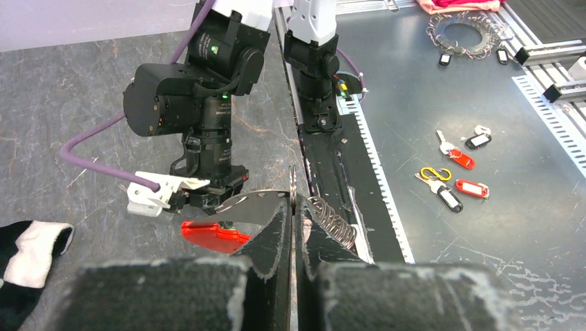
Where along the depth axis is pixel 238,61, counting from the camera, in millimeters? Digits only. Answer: 319
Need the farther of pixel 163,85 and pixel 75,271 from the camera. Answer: pixel 75,271
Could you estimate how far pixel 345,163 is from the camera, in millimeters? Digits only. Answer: 523
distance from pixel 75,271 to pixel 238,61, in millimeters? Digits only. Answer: 396
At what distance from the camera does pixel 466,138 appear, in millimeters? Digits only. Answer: 547
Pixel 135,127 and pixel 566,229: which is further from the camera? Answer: pixel 566,229
